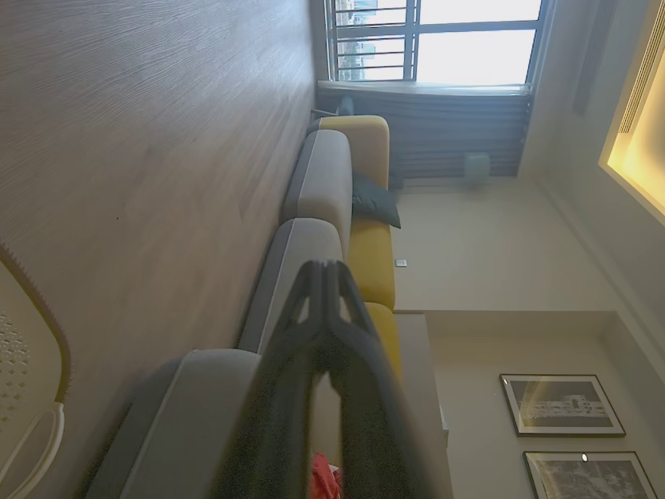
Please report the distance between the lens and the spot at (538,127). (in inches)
141.5
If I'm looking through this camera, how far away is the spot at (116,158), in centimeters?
77.2
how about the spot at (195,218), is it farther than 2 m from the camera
no
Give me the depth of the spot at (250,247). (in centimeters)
164.6
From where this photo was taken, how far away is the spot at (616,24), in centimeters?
282.4
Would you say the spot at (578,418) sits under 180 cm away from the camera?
no
